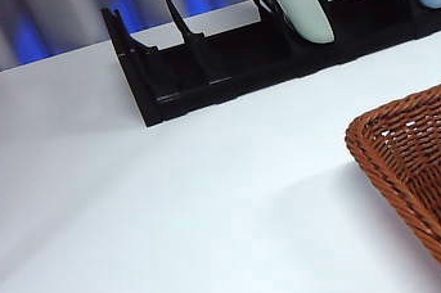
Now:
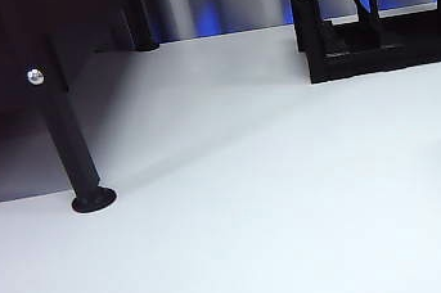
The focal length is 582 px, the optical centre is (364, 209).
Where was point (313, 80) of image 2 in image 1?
[147, 123]
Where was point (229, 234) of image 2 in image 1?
out of view
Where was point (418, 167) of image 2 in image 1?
[253, 229]
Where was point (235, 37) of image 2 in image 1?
[62, 61]
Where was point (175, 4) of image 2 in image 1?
out of view
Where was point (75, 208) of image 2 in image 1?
out of view
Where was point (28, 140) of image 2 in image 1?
out of view
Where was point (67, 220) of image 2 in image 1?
out of view
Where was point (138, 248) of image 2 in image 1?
out of view
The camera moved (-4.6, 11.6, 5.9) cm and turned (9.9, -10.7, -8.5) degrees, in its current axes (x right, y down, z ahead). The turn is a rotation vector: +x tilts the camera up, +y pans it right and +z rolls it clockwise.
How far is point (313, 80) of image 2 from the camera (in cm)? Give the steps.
Match in image 1: (147, 123)
Lens distortion: small
With the camera's turn undone = (147, 123) rotated by (-9.9, 10.7, 8.5) degrees = (273, 204)
Parallax in y = 204 - 80 = 124 px
Pixels from centre = 204 - 209 = -5 px
Depth = (focal length * move down - pixels from centre * move ahead) / parallax = (582 * 11.6 - (-5) * 5.9) / 124 = (6751.2 - (-29.5)) / 124 = 6780.7 / 124 = 54.7 cm
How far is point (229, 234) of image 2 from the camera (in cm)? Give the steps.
Match in image 1: out of view, so can't triangulate
Depth ~ 35.0 cm
